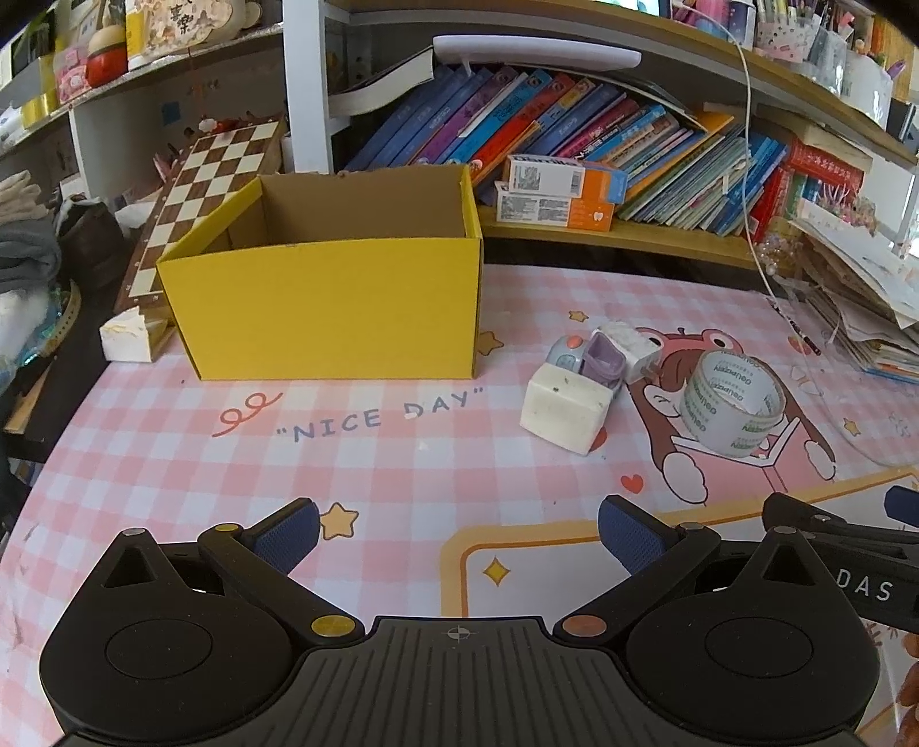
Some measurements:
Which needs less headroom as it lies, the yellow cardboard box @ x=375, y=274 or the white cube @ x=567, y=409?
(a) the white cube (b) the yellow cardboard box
a
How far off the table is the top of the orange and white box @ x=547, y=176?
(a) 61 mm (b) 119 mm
b
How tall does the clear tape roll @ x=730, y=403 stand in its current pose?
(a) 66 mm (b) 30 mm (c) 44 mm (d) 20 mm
c
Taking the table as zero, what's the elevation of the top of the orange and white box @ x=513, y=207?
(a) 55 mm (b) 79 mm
b
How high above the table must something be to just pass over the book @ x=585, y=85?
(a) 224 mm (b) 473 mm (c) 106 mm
a
